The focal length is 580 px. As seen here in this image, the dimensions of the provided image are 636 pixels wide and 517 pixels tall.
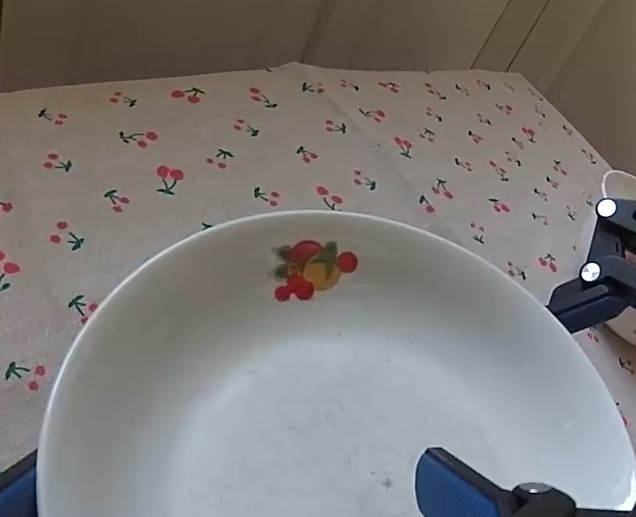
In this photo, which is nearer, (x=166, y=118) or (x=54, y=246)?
(x=54, y=246)

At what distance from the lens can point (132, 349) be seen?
0.494 feet

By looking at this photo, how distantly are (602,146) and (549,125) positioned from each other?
440 millimetres

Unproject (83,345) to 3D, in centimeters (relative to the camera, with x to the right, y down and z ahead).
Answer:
(-5.9, 2.1, 13.7)

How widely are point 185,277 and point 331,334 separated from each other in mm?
56

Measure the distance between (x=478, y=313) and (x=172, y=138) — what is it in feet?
0.514

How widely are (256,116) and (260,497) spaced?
0.202m

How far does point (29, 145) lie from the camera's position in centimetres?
22.2

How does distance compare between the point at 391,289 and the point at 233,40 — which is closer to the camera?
the point at 391,289

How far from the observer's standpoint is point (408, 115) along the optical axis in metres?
0.362

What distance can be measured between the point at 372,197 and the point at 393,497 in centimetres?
16.1

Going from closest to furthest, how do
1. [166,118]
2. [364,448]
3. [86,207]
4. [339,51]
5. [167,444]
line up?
[167,444]
[364,448]
[86,207]
[166,118]
[339,51]

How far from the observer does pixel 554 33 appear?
0.824 metres

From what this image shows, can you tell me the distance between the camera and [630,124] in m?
0.772

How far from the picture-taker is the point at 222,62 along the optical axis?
62.9 cm

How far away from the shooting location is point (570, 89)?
0.834 m

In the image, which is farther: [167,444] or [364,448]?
[364,448]

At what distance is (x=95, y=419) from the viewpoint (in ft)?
0.438

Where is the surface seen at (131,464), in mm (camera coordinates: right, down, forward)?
(-48, 53, 138)

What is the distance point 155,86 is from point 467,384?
20.8 cm

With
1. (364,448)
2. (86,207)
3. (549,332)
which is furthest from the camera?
(86,207)

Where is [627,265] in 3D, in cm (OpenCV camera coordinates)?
(11.3, 0.0, 18.9)

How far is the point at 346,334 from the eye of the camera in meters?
0.198
